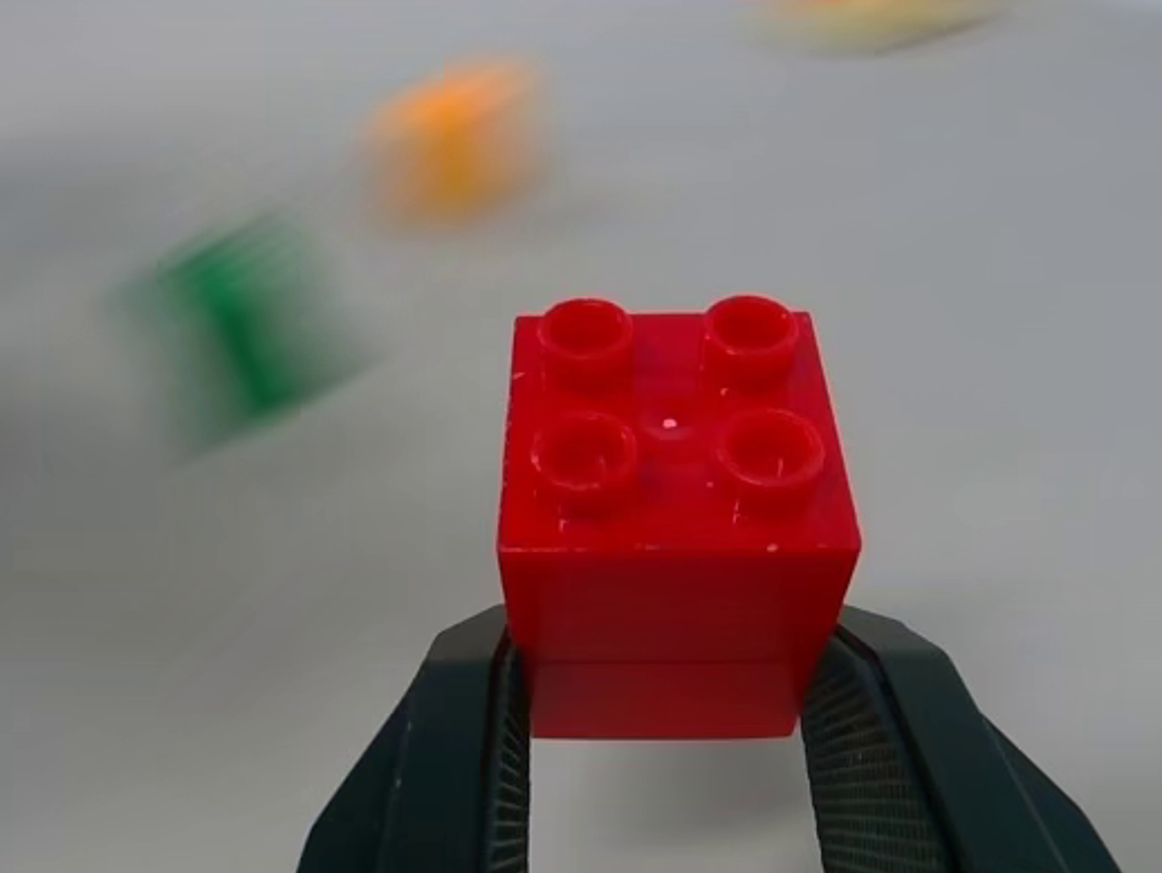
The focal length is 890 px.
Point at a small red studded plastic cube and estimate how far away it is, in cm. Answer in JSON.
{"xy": [674, 506], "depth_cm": 7.7}
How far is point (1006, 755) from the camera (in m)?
0.068
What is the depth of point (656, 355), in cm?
8.7
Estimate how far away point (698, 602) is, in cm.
8.0
